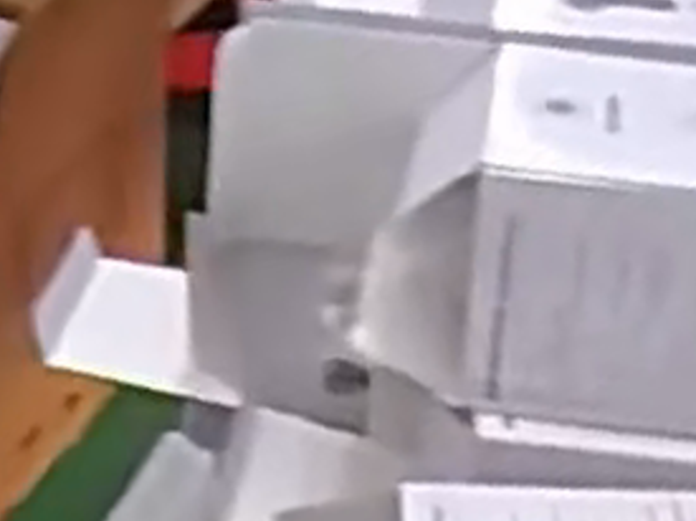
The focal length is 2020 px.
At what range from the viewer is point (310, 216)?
58.6 centimetres

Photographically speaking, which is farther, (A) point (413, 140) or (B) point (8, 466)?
(B) point (8, 466)

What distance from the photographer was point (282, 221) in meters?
0.59

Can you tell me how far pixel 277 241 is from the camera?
596 mm

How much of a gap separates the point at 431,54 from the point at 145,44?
1180 millimetres

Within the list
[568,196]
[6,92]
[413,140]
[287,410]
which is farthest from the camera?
[6,92]

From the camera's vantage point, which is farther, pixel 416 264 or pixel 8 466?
pixel 8 466

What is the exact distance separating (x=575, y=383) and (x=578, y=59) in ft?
0.30

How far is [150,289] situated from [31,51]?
113.1 cm

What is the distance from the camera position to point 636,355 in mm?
522

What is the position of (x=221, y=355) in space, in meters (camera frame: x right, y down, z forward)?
(-0.040, 0.030, 0.637)

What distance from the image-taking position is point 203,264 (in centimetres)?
61.6

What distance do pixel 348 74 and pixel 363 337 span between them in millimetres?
78

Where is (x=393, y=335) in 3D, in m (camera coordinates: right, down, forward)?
(0.012, 0.020, 0.535)

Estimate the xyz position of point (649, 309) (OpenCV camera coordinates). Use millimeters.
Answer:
(77, 13, 515)

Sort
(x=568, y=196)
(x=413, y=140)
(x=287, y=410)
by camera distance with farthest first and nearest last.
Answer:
(x=287, y=410) > (x=413, y=140) > (x=568, y=196)

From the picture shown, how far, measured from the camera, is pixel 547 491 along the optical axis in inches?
20.23

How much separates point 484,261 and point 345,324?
0.149 feet

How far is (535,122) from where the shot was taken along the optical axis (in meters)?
0.53

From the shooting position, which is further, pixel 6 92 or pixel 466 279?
pixel 6 92

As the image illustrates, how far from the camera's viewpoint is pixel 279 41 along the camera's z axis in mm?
565

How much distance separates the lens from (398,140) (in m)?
0.57

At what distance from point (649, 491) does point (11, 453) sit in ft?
4.49
